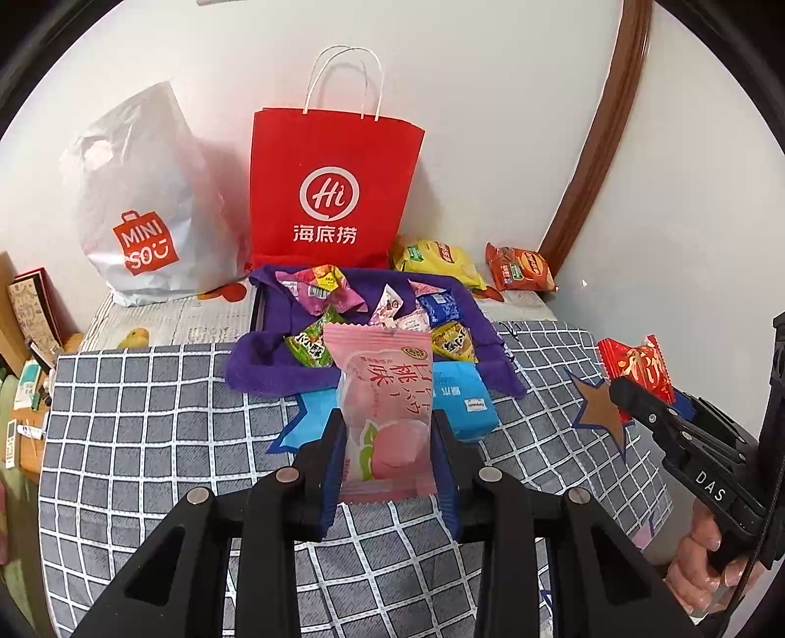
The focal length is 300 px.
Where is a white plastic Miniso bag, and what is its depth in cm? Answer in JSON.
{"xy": [156, 233], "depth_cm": 29.7}
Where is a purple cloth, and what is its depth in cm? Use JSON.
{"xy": [263, 366], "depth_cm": 29.7}
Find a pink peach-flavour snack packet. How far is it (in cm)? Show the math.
Pixel: (385, 388)
Edges: (342, 413), (431, 406)
Apparent span = sqrt((431 - 342)^2 + (413 - 406)^2) = 89 px
Real span ≈ 3.2 cm
Depth = focal length * real span / apparent span = 300 * 3.2 / 89 = 10.8 cm
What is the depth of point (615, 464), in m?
0.330
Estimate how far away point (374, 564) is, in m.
0.211
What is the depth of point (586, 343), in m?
0.548
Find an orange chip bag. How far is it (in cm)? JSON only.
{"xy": [516, 269], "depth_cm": 61.3}
